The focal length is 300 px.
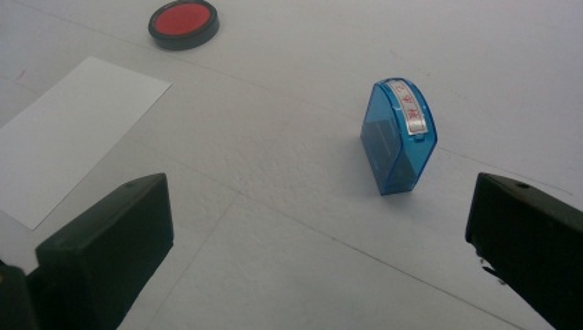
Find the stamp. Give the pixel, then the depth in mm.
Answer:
(398, 135), 152 mm

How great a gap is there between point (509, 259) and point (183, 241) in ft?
0.545

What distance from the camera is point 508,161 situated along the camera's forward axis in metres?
0.197

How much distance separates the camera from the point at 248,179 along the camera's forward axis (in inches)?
8.06

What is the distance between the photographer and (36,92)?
0.272 m

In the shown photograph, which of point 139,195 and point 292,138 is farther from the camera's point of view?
point 292,138

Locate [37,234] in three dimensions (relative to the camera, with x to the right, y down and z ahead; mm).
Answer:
(-168, 46, 197)

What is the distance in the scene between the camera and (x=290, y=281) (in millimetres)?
168

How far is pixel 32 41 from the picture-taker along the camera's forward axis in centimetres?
31.5

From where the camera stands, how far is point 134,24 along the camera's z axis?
0.319 meters

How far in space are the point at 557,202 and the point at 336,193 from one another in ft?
0.421

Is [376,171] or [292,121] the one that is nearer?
[376,171]

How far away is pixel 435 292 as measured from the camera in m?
0.159

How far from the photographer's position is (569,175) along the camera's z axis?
0.619ft

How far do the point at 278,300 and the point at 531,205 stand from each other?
0.427 feet

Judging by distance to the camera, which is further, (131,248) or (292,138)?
(292,138)

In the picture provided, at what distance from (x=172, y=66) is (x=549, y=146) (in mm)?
305

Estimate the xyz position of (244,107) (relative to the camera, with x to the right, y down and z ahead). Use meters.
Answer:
(-0.037, -0.046, 0.240)
